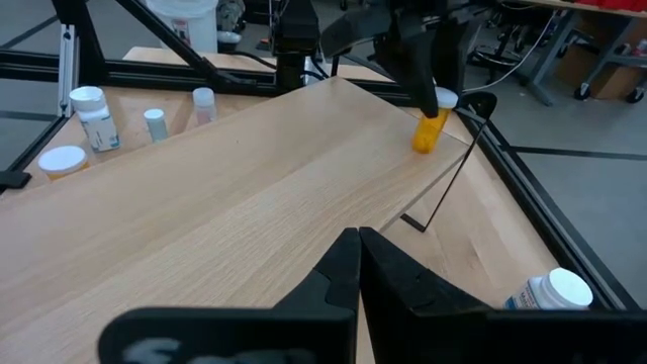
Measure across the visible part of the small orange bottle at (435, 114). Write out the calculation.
Actual span ~ 6.5 cm
Edges: (417, 151), (448, 90)
Span in the image = sqrt((448 - 417)**2 + (151 - 90)**2) = 68 px
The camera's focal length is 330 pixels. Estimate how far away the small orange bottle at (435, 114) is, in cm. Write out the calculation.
Depth = focal length * actual span / span in the image = 330 * 6.5 / 68 = 31.5 cm
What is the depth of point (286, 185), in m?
0.27
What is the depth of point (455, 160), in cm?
32.8
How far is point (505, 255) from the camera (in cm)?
43.5
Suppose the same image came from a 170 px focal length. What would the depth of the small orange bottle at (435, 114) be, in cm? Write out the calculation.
Depth = focal length * actual span / span in the image = 170 * 6.5 / 68 = 16.2 cm
